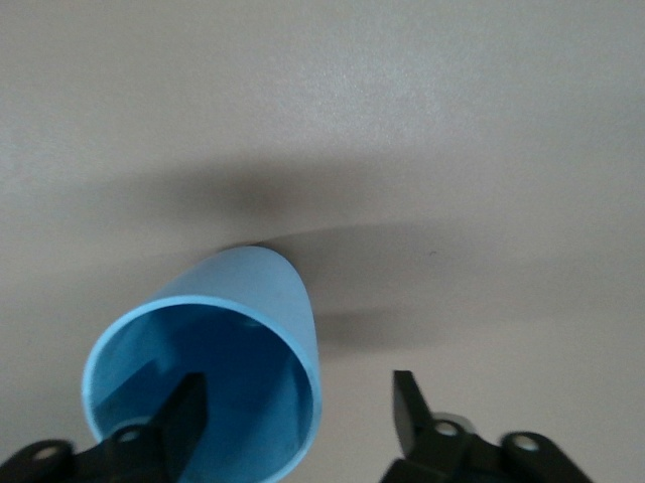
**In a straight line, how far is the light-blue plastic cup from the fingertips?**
0.086 m.

